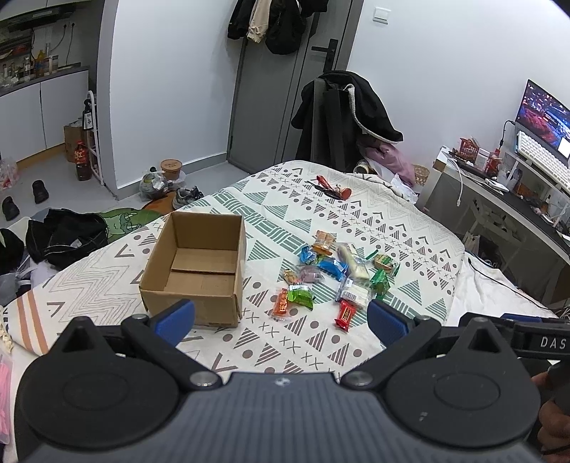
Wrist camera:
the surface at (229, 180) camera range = 177cm
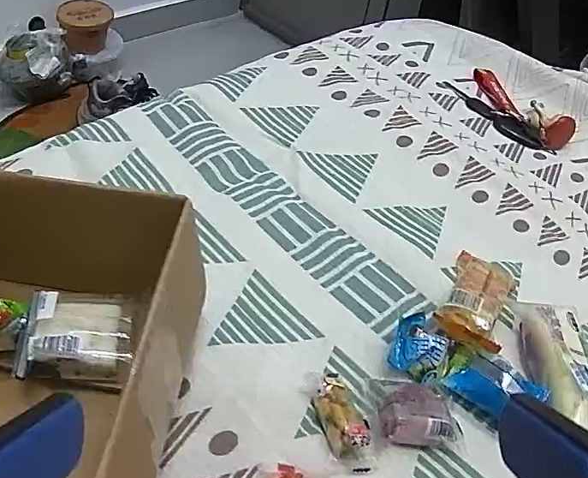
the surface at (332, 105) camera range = 61cm
